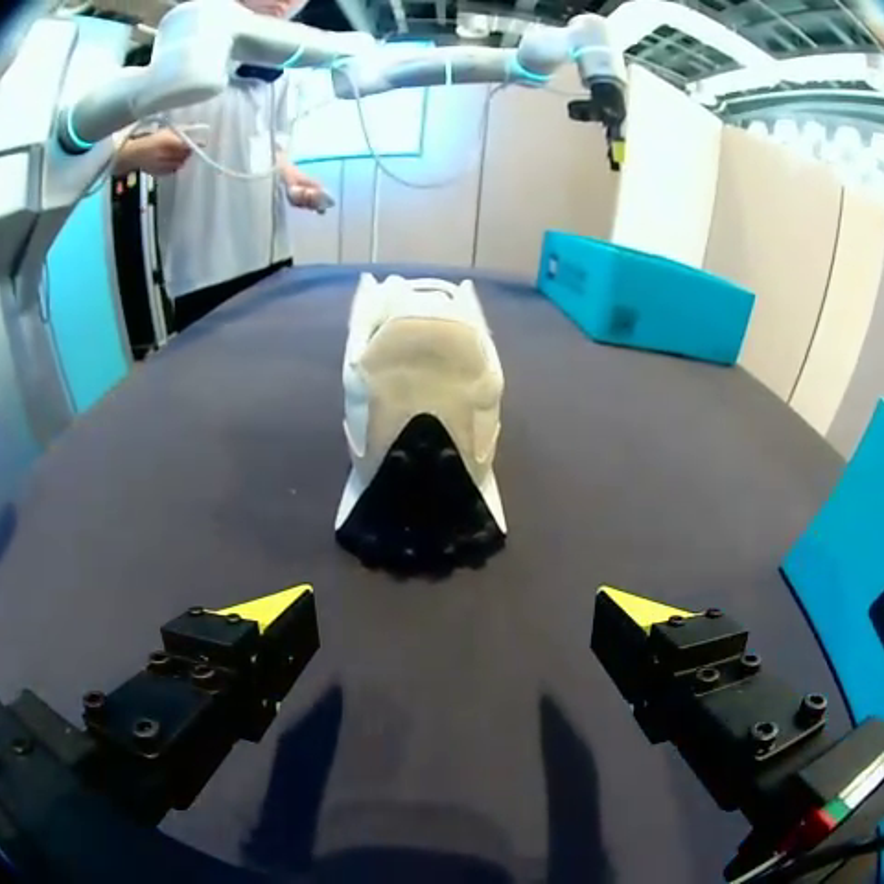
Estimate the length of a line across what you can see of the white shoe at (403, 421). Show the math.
Real size: about 7.1 cm
Opposite edges: (344, 419), (499, 426)
Size in pixels = sqrt((499 - 344)^2 + (426 - 419)^2) = 155 px
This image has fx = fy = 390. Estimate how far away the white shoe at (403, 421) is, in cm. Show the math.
Depth = focal length * real size / size in pixels = 390 * 7.1 / 155 = 17.9 cm
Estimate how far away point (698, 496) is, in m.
0.26
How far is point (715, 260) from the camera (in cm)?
171.2
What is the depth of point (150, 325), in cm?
204.2
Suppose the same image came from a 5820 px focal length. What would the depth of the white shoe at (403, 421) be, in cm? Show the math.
Depth = focal length * real size / size in pixels = 5820 * 7.1 / 155 = 266.6 cm
